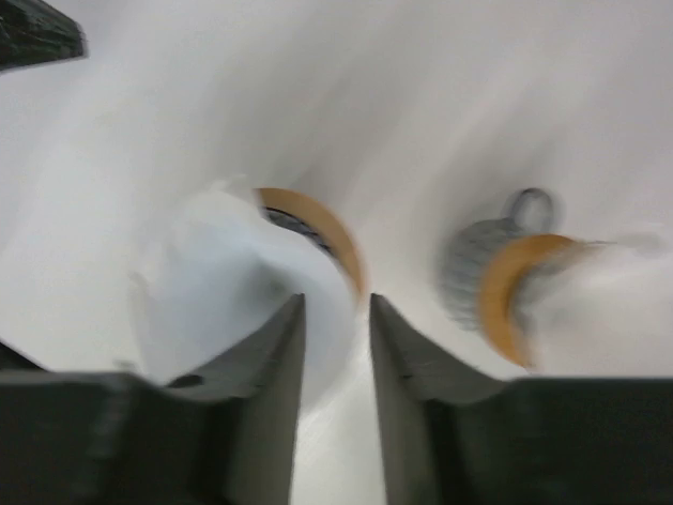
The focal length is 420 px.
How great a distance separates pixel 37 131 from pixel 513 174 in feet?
1.445

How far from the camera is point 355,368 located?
0.404 metres

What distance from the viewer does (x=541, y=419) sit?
0.034 m

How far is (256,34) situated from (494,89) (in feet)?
0.741

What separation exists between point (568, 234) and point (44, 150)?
497mm

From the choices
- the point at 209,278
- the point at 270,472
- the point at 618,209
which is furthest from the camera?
the point at 618,209

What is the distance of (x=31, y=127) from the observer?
0.377m

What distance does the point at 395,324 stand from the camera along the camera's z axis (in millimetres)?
111

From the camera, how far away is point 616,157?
0.398 metres

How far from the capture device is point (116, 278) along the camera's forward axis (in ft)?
1.281

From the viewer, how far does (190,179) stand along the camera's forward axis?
0.386m

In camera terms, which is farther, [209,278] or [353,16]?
[353,16]

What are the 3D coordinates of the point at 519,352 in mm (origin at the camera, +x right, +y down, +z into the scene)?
(132, 72, 299)

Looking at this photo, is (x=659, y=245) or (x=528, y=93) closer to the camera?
(x=659, y=245)

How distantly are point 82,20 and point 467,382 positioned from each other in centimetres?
45.2

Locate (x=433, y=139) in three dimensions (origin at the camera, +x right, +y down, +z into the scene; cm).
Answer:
(9.1, -10.5, 39.1)

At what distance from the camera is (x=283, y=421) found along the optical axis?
104 millimetres

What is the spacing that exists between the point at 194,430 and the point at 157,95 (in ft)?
1.304

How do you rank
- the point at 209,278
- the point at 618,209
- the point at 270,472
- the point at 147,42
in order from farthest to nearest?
1. the point at 618,209
2. the point at 147,42
3. the point at 209,278
4. the point at 270,472

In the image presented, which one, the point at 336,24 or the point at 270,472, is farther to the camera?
the point at 336,24

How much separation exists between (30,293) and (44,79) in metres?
0.196

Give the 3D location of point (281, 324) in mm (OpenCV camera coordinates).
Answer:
(-15, 19, 111)

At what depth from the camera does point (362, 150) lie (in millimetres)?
389
